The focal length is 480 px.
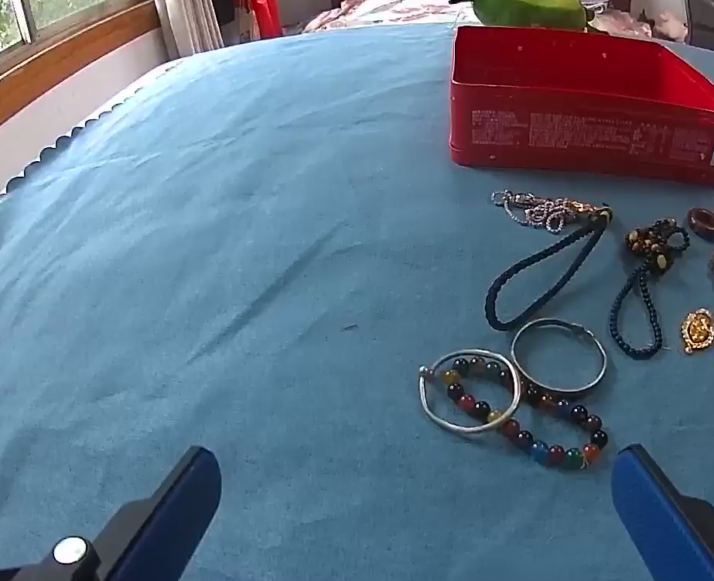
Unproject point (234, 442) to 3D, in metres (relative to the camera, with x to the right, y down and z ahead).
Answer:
(-0.061, 0.072, 0.218)

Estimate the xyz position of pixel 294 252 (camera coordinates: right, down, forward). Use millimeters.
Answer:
(-40, -24, 301)

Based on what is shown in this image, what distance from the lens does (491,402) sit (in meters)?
0.214

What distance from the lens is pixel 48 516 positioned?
198 millimetres

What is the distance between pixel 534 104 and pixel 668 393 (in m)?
0.217

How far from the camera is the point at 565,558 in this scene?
15.5cm

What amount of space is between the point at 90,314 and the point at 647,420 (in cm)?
34.2

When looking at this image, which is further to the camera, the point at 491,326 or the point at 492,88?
the point at 492,88

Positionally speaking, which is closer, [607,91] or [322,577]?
[322,577]

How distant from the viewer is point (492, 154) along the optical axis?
0.341m

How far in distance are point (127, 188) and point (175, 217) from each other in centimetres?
10.9

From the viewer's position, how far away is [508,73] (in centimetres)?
48.6

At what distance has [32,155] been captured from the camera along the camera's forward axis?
3.981 ft

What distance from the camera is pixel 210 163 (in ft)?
1.372

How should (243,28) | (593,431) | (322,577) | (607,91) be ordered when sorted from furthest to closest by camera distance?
(243,28), (607,91), (593,431), (322,577)

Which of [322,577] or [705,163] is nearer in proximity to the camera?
[322,577]

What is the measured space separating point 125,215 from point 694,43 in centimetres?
270.6

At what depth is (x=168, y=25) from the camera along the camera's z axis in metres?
1.703

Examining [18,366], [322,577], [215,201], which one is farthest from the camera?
[215,201]

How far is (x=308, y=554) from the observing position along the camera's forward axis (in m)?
0.175

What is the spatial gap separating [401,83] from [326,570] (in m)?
0.487

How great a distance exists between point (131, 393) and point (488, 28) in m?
0.490

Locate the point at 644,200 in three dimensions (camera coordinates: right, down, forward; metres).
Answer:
(0.206, -0.070, 0.297)
